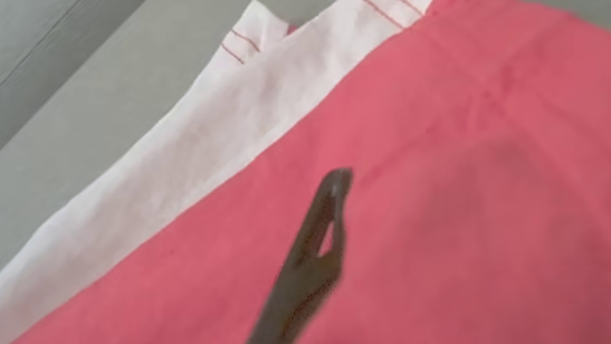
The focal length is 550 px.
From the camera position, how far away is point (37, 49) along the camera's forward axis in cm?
44.6

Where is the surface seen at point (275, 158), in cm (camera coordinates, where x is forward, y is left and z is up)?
(12.6, 0.7, 0.3)

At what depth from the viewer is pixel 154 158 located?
14.4 centimetres

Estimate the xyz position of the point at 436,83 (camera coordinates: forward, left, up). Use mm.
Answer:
(105, -25, 17)

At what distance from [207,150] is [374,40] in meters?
0.05

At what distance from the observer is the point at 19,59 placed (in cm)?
44.8

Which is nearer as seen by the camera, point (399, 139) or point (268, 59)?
point (399, 139)

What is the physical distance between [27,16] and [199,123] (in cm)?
38.4

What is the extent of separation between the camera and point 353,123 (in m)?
0.11

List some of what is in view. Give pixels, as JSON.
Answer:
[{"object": "red cloth", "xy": [533, 252]}]

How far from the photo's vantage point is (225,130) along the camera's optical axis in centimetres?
13.8

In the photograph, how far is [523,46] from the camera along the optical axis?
0.321 ft

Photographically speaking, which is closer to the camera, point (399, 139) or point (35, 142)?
point (399, 139)

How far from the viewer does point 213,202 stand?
12.9 centimetres

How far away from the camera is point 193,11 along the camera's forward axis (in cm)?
21.6

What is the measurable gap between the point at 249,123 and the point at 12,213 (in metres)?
0.14

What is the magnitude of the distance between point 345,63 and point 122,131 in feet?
0.34
